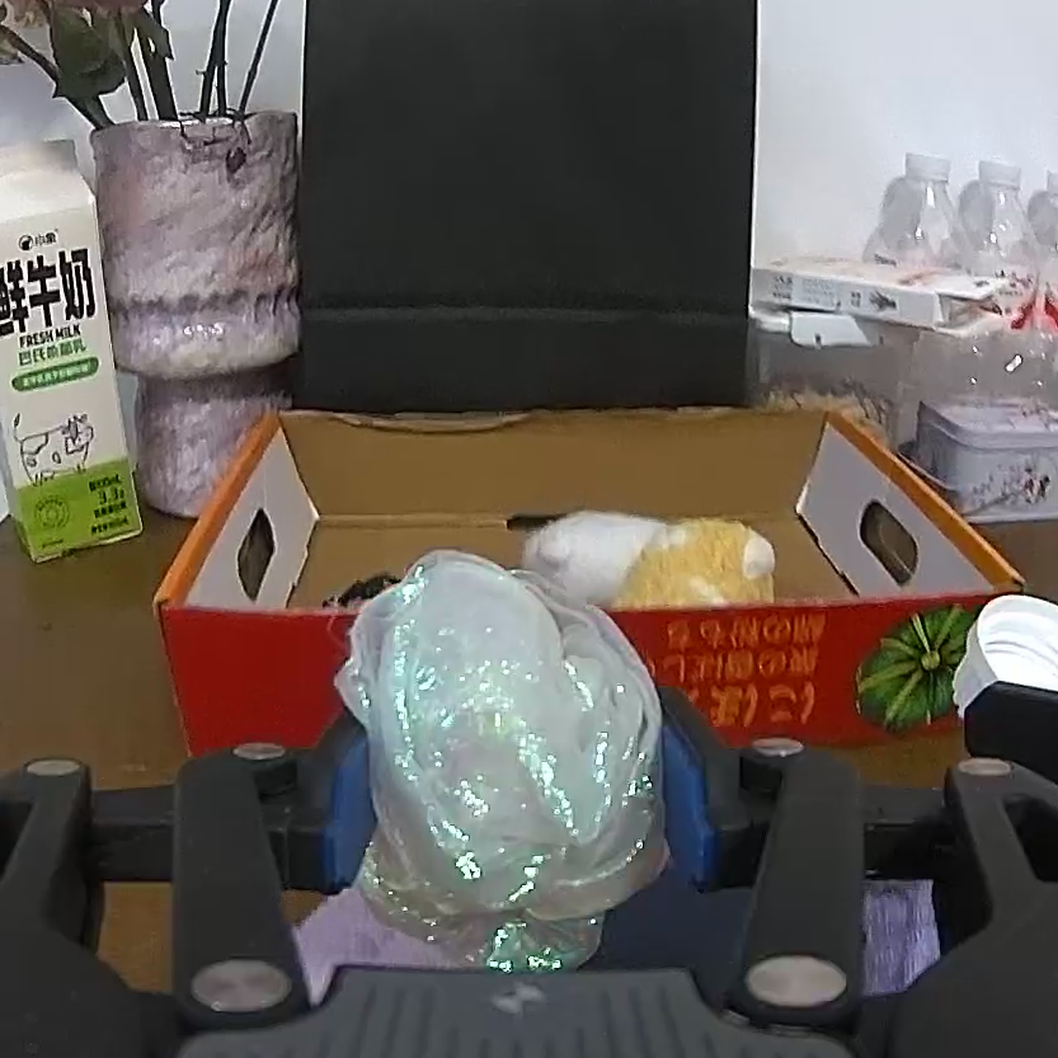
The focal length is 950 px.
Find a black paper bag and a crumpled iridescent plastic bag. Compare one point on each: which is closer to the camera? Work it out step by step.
Black paper bag: at (527, 189), depth ≈ 50.6 cm
Crumpled iridescent plastic bag: at (502, 748), depth ≈ 12.3 cm
Compare the depths: 12.3 < 50.6
Closer to the camera: crumpled iridescent plastic bag
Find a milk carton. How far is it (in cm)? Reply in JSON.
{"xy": [51, 354], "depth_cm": 47.4}
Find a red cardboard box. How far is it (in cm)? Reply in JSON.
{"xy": [299, 672], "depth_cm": 32.6}
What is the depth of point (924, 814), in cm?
9.6
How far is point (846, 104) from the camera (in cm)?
59.9
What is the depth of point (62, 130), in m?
0.58
